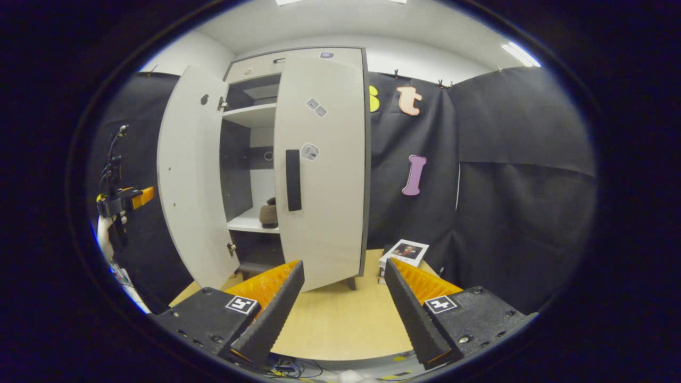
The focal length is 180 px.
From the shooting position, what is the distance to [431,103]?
0.917m

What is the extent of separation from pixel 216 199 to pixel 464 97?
1531 mm

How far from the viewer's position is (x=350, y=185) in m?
0.479

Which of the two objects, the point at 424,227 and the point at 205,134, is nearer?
the point at 205,134

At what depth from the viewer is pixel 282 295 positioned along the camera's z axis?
89 mm

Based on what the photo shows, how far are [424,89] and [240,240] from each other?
152.7cm

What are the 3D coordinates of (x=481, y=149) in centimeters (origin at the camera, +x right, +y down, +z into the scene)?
(90.2, -33.1, 76.3)

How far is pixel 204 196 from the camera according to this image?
1.247 ft

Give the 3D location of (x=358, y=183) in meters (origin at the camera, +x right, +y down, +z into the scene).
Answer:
(0.051, -0.038, 0.484)

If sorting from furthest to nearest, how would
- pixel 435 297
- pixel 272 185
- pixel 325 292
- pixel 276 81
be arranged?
pixel 272 185 > pixel 325 292 > pixel 276 81 > pixel 435 297

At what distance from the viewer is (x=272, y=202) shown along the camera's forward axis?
2.041 feet

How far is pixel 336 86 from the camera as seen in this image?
0.395m

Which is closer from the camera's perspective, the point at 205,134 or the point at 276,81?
the point at 205,134

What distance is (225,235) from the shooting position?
48.1cm

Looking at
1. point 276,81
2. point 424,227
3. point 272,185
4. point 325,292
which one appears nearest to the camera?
point 276,81

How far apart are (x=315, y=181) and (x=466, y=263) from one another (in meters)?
1.305

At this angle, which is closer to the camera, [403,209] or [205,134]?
[205,134]

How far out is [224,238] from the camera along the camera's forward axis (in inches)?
18.63

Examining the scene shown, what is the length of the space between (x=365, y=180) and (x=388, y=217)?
2.319ft

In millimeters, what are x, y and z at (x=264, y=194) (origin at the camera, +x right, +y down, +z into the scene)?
(-377, -5, 777)

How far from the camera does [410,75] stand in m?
0.866

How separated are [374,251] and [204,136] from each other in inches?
43.13

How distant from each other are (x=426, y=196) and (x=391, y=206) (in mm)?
266
